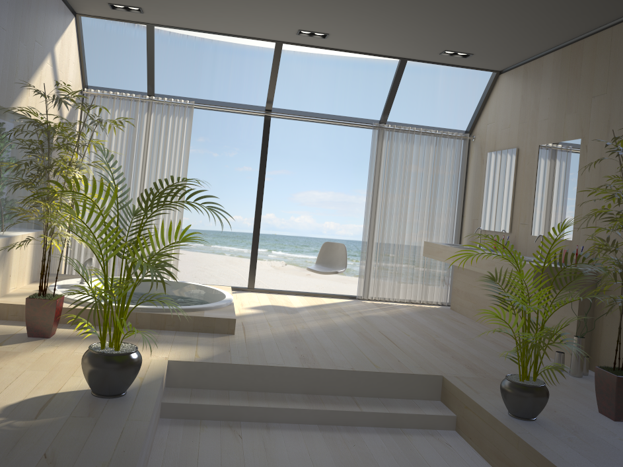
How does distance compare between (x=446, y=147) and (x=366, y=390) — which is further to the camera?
(x=446, y=147)

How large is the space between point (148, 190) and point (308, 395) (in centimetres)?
346

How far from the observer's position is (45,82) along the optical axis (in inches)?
197

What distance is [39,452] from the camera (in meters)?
2.34

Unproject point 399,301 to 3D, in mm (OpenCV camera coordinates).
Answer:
(1053, 811, 7100)

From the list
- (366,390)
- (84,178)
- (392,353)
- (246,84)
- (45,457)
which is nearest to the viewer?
(45,457)

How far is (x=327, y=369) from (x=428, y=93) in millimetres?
14213

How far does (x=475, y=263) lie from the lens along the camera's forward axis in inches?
218

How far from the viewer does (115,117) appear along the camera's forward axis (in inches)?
249

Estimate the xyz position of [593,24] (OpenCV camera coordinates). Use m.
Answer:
(2.30, -1.70, 4.71)

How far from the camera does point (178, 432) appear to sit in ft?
10.9

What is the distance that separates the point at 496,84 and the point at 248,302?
3660 mm

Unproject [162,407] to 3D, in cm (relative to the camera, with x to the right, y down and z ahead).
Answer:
(-87, 102, 350)

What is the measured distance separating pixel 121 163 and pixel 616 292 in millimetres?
4934

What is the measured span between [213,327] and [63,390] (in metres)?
1.64

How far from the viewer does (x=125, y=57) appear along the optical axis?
15.5 metres

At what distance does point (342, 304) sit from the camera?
660 cm

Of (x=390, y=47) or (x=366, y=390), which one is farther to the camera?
(x=390, y=47)

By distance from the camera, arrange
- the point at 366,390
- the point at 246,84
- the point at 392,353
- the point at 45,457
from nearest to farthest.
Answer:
the point at 45,457 → the point at 366,390 → the point at 392,353 → the point at 246,84

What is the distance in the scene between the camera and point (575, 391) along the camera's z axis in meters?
4.01

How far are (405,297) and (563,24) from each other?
346cm

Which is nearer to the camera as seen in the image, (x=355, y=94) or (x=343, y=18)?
(x=343, y=18)

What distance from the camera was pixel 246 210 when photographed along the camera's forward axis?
55.7ft
